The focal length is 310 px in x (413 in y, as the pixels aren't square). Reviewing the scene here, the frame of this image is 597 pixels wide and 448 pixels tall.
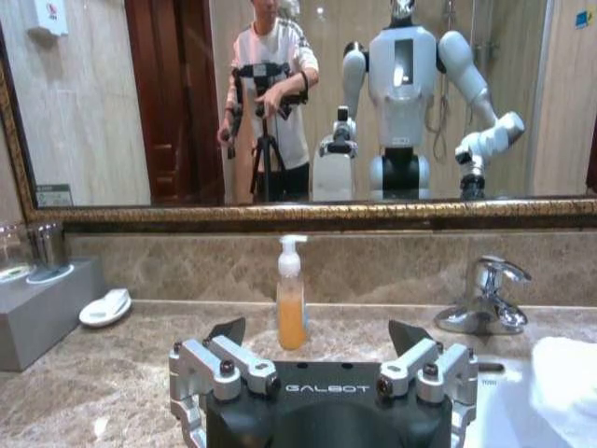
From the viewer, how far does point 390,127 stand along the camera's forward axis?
49.64 inches

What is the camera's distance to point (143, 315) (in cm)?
66.0

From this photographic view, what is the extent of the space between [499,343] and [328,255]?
335 millimetres

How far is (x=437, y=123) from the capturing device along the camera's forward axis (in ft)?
8.660

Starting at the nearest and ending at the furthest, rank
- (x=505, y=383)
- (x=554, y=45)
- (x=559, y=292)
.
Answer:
(x=505, y=383) < (x=559, y=292) < (x=554, y=45)

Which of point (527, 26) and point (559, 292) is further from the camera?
point (527, 26)

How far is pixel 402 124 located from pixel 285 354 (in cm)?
96.2

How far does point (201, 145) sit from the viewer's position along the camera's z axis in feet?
6.574

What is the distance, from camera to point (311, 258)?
2.134ft

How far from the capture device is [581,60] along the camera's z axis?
5.571 ft

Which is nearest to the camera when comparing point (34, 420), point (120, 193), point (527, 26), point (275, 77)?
point (34, 420)

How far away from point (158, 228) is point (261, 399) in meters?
0.642

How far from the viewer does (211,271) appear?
2.233 ft

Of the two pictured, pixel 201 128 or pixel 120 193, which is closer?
pixel 120 193

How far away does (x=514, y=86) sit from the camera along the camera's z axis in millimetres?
2275

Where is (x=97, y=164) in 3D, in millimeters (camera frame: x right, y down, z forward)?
(-708, -161, 1025)

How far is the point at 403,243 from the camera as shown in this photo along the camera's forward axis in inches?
24.51

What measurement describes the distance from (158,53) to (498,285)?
2047 millimetres

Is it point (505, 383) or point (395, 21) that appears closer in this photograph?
point (505, 383)

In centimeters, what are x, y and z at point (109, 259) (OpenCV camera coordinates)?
(-45.8, 5.7, 70.6)

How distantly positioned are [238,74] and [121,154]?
27.03 inches

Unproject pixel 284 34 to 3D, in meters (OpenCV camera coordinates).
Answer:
(-0.102, -0.768, 1.595)

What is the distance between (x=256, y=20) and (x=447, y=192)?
199.2 cm
